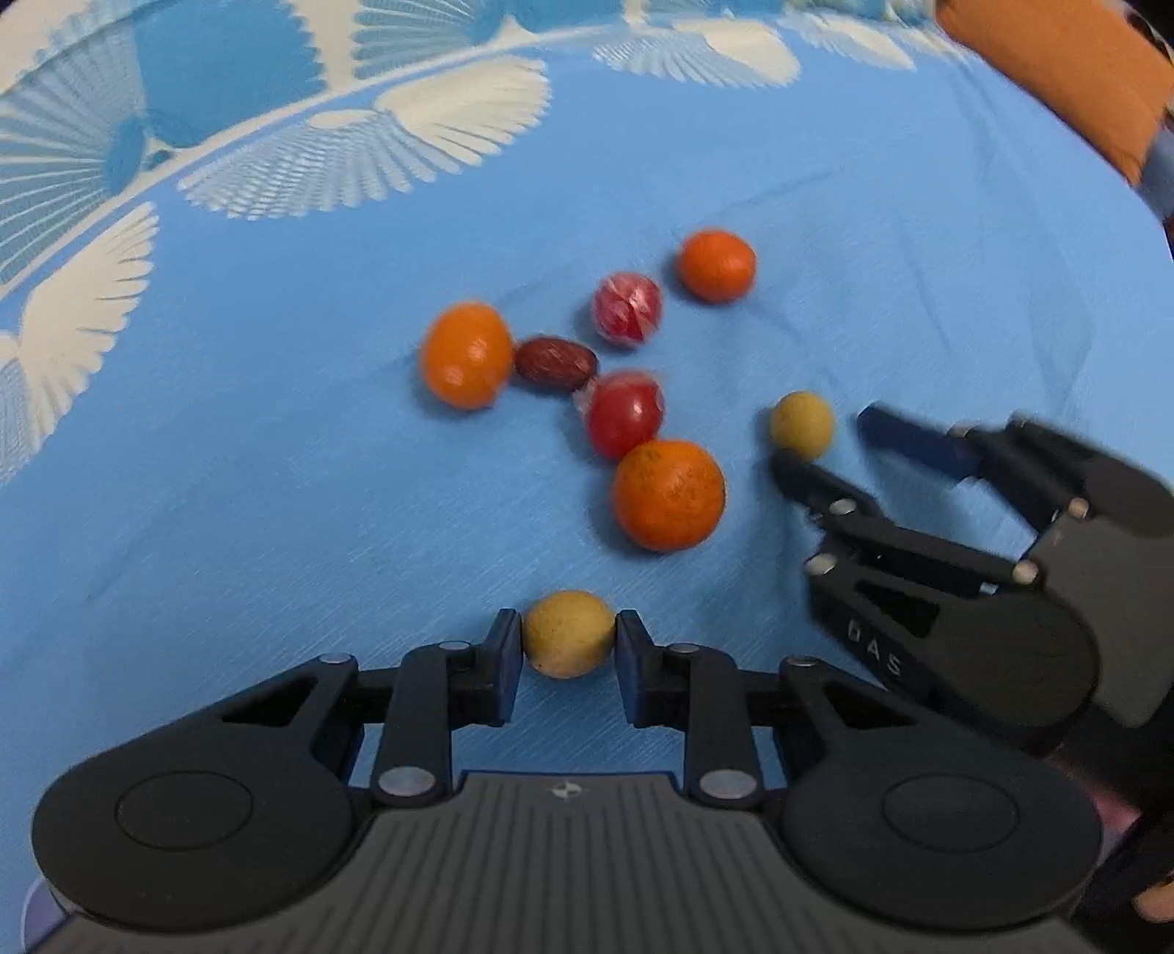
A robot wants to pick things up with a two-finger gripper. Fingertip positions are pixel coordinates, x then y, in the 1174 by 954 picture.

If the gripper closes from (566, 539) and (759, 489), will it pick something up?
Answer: Yes

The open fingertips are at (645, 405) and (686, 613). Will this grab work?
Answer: No

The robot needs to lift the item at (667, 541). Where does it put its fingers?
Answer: [[586, 466], [740, 546]]

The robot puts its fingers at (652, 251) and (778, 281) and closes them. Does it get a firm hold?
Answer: Yes

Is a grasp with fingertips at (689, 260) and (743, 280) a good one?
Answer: No

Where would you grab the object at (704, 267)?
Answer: [[657, 251], [774, 292]]

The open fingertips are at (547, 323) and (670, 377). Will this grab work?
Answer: No

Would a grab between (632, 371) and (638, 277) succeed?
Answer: Yes

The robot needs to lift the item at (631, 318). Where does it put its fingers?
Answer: [[565, 310], [684, 330]]

